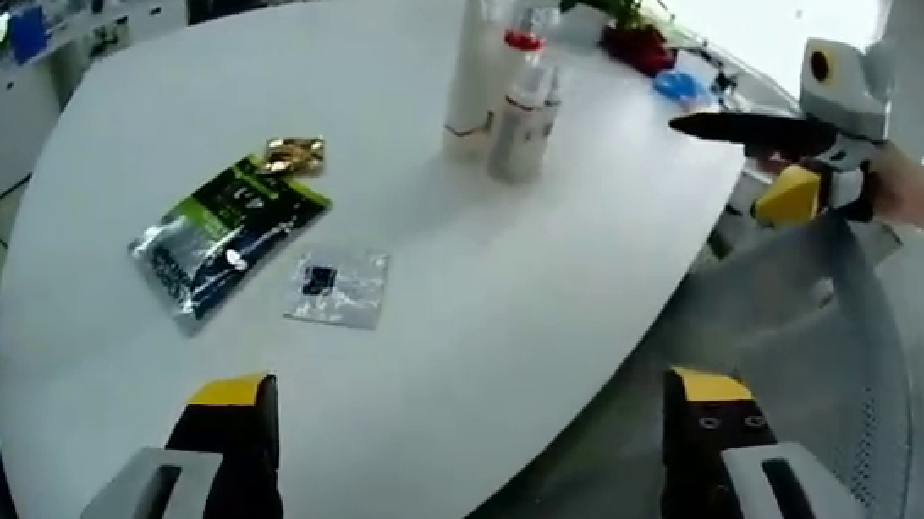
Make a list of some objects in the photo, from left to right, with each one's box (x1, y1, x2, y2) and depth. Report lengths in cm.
1. clear plastic packet: [129, 156, 330, 333]; 21.9 cm
2. gold wrapped candy: [257, 137, 325, 174]; 32.1 cm
3. clear plastic packet: [284, 247, 389, 330]; 22.8 cm
4. clear spray bottle: [486, 54, 548, 183]; 30.5 cm
5. red object: [504, 30, 545, 51]; 30.0 cm
6. red object: [601, 25, 675, 78]; 85.4 cm
7. blue plastic object: [653, 69, 711, 103]; 71.1 cm

